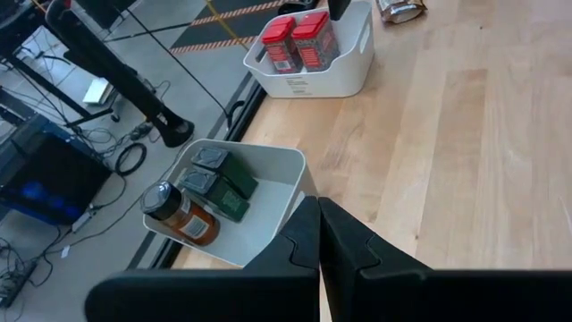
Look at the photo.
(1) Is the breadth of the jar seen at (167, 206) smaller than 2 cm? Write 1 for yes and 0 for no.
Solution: 0
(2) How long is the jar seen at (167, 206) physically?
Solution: 10.9 cm.
